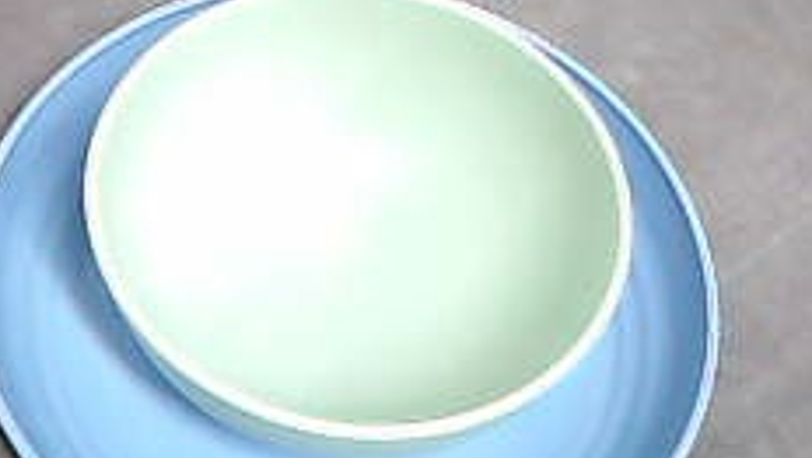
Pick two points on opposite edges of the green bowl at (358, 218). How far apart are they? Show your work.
True size ≈ 14.3 cm
Edge pixels: (85, 213), (628, 213)
Apparent size = 628 − 85 = 543 px
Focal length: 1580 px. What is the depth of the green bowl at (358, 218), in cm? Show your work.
Depth = focal length × true size ÷ apparent size = 1580 × 14.3 ÷ 543 = 41.6 cm
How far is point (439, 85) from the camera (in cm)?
45.2
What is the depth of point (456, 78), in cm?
44.9
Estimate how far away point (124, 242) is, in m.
0.42
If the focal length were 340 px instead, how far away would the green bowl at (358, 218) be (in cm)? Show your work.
Depth = focal length × true size ÷ apparent size = 340 × 14.3 ÷ 543 = 9.0 cm
